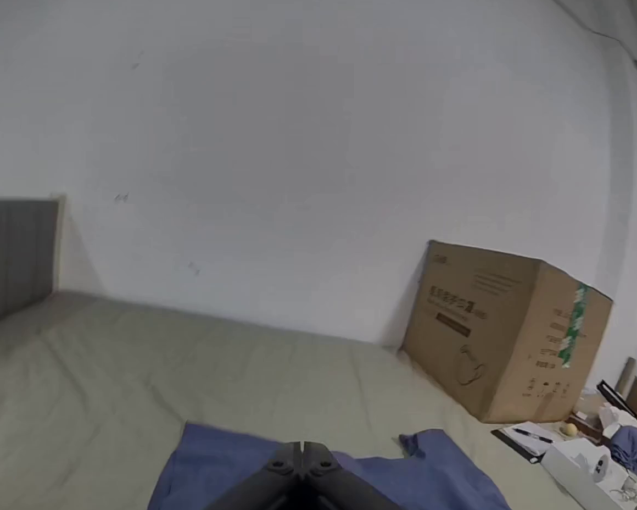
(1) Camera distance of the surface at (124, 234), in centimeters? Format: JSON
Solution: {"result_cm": 104.0}
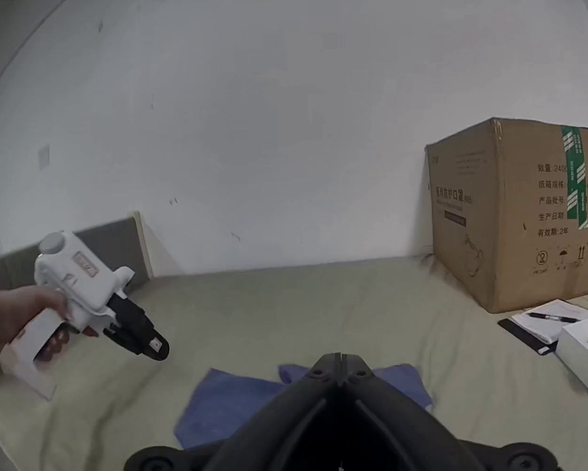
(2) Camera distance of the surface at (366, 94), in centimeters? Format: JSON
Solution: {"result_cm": 104.4}
